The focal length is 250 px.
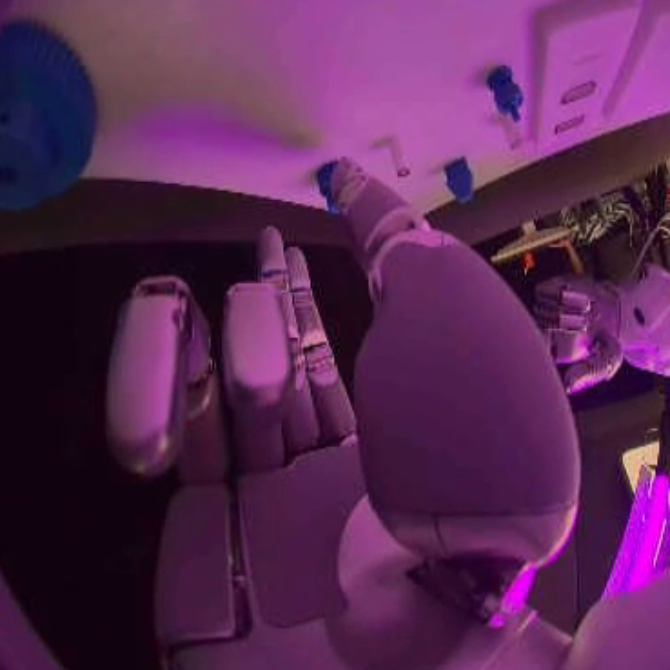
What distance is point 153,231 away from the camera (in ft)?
0.479

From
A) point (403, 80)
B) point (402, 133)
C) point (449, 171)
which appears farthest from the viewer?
point (449, 171)

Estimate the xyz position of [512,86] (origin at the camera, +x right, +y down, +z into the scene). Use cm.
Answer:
(8.2, -9.2, 6.9)

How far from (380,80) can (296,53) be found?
38mm

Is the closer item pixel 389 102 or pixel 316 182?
pixel 389 102

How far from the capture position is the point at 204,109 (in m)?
0.070

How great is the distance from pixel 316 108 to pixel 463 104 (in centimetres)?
7.9

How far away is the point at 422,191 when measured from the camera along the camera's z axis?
192mm

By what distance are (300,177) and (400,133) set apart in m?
0.062

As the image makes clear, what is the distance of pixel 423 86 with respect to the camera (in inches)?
3.18

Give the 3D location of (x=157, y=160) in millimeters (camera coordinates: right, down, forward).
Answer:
(-82, -59, 82)

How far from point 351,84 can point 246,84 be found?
1.63 inches

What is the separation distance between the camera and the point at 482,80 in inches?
3.00

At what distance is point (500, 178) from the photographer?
0.190 metres

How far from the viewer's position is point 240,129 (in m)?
0.086

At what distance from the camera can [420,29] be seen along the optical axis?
5.4cm

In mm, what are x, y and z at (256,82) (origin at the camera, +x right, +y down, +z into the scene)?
(-30, -71, 66)

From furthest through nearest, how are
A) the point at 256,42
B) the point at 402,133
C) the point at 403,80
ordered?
the point at 402,133
the point at 403,80
the point at 256,42

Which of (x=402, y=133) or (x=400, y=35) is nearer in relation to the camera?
(x=400, y=35)

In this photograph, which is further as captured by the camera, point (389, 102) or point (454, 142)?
point (454, 142)

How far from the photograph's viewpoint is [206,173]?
10.4 cm

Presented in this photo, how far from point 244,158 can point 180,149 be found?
3.2cm
